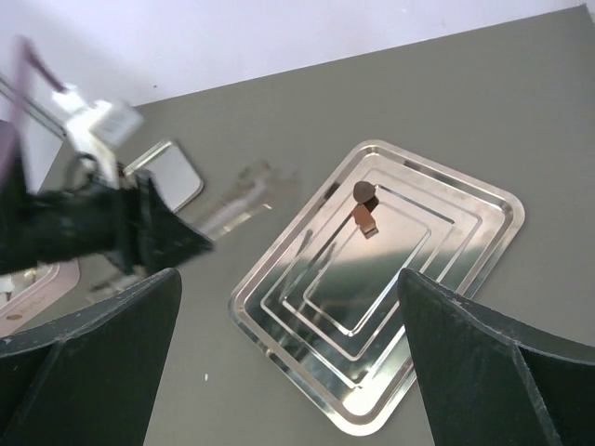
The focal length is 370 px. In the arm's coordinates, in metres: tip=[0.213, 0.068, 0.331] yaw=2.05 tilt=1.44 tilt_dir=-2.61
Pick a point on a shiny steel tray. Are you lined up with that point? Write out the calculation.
Shiny steel tray: pixel (317, 302)
Going straight down, the gripper lands at: (385, 386)
Offset right in the image ~ -0.075 m
Offset up in the image ~ 0.108 m
Image right, in the arm's axes = (cos(yaw), sin(yaw)) = (cos(2.05), sin(2.05)) = (-0.461, 0.887)
Image up, in the arm's axes = (-sin(yaw), cos(yaw)) = (-0.887, -0.461)
Move = offset right * image right + offset up * image up = -0.075 * (-0.461, 0.887) + 0.108 * (-0.887, -0.461) = (-0.061, -0.116) m
Goal = tip + move = (0.213, 0.068) + (-0.061, -0.116) = (0.152, -0.048) m
Distance to move = sqrt((-0.061)**2 + (-0.116)**2) = 0.131 m
Lined up (within 0.02 m)? 0.131 >= 0.02, so no
